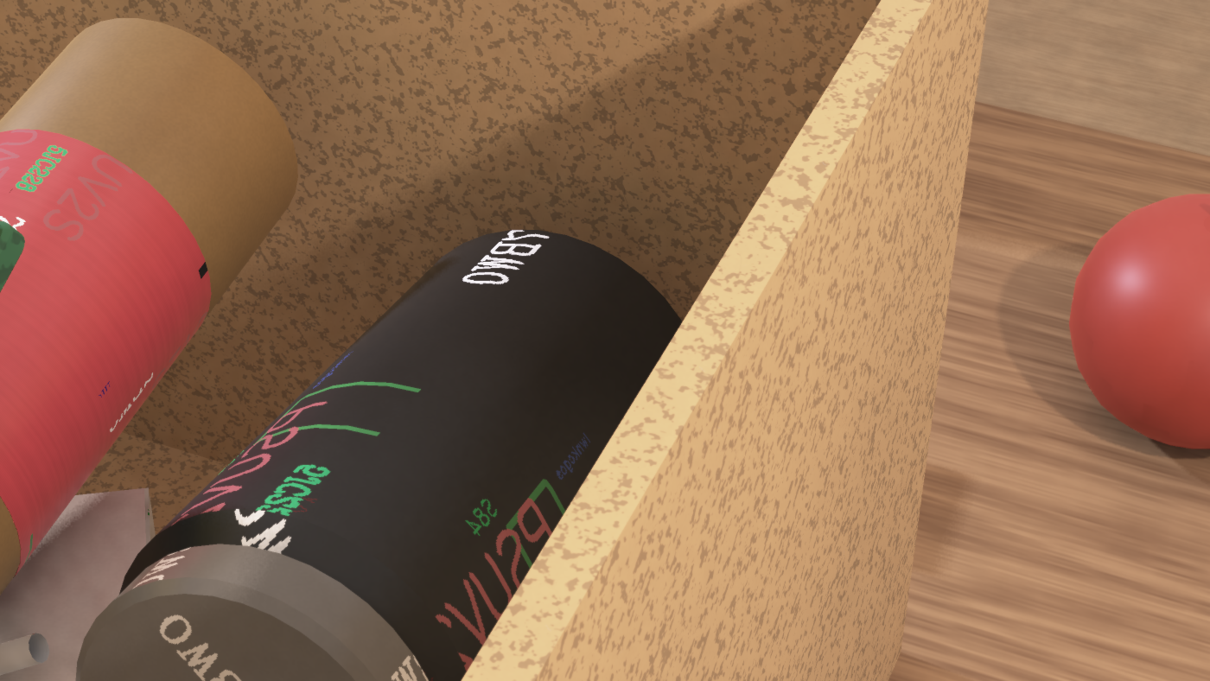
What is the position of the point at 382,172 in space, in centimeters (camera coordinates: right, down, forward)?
(-5.3, -4.0, 56.5)

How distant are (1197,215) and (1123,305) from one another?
3.3cm

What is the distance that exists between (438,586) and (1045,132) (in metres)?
0.42

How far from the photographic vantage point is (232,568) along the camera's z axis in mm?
402

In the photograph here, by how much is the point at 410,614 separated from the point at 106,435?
0.331 feet

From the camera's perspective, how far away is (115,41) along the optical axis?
511mm

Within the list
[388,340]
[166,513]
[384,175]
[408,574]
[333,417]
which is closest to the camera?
[408,574]

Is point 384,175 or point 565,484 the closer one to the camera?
point 565,484

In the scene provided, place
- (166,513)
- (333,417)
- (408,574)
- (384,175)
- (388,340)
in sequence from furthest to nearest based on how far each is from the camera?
(166,513) → (384,175) → (388,340) → (333,417) → (408,574)

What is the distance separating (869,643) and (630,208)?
11.5 centimetres

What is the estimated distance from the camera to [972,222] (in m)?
0.75

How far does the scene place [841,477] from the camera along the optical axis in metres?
0.47

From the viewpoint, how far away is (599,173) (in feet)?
1.77

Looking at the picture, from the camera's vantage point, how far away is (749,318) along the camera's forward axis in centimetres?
36.2

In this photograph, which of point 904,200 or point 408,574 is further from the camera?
point 904,200

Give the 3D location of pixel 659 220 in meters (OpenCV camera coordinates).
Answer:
(0.012, -0.027, 0.541)

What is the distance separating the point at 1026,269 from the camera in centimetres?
72.9

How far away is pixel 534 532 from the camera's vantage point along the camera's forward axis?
1.445ft

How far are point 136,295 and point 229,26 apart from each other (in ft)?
0.33

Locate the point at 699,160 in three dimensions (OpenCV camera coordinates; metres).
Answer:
(0.021, -0.040, 0.526)

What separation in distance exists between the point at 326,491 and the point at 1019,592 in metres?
0.26

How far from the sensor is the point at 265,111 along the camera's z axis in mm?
517

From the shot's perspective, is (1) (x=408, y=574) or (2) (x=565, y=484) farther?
(2) (x=565, y=484)
